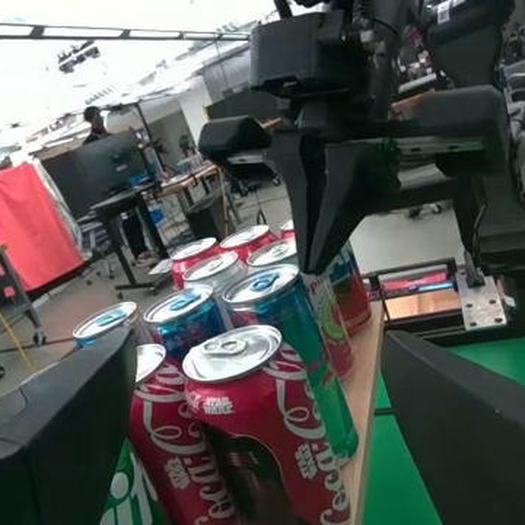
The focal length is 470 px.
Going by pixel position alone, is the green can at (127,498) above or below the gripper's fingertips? Below.
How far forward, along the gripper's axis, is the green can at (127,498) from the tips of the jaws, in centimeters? 6.8cm.
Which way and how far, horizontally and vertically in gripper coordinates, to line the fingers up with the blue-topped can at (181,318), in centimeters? 3.4cm to the left, 8.0cm down.
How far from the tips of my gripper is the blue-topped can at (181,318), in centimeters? 19.9cm.
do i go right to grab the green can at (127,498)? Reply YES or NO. NO.
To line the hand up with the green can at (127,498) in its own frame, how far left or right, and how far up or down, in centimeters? 5.1cm to the left, 11.6cm down.
